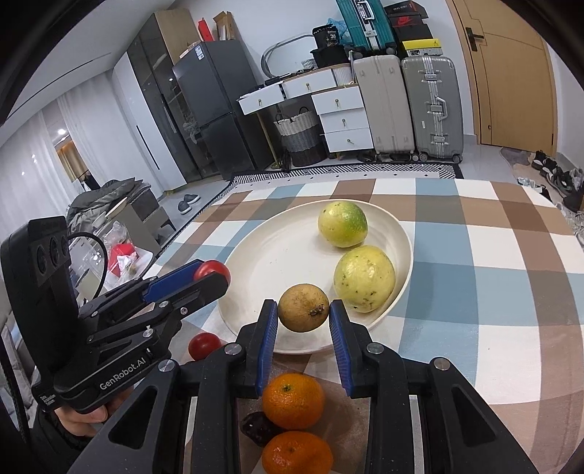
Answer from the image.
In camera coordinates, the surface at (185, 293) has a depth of 0.154 m.
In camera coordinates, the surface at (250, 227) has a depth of 0.357 m.
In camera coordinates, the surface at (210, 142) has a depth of 1.974 m.
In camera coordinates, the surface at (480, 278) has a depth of 0.162 m.
